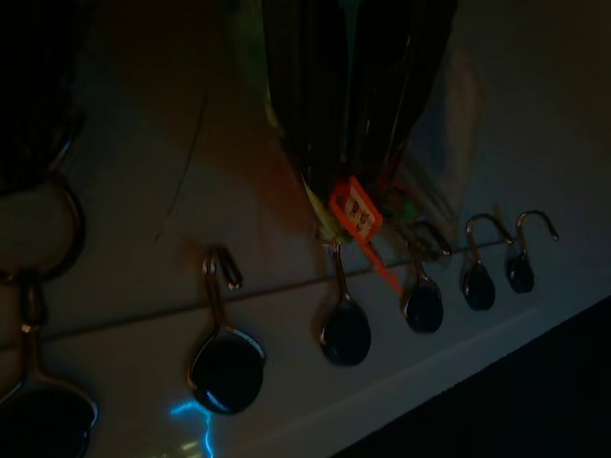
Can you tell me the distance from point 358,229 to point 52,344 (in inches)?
3.05

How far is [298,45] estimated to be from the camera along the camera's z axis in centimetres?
6.6

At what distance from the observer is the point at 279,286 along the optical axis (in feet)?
0.39

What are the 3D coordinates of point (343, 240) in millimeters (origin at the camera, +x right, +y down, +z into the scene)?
(11, 1, 107)

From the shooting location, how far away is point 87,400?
0.09m

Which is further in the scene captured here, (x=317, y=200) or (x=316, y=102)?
(x=317, y=200)

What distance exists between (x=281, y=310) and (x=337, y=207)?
0.129ft

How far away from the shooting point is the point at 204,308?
105mm

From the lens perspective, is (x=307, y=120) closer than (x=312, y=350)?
Yes

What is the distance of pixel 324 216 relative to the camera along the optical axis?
0.10m

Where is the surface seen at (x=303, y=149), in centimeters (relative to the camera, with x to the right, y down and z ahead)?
(-0.1, -1.9, 8.2)

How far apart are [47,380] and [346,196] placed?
8.1 cm

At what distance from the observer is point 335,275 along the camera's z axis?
13.1 centimetres

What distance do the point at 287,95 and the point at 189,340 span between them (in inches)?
2.70

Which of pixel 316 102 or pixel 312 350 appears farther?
pixel 312 350

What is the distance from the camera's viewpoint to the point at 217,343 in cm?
10.5

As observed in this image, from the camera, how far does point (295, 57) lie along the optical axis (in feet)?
0.23

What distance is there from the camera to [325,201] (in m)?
0.10

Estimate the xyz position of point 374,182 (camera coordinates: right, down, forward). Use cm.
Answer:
(1.7, -1.3, 9.4)

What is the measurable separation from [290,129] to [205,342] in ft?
0.20
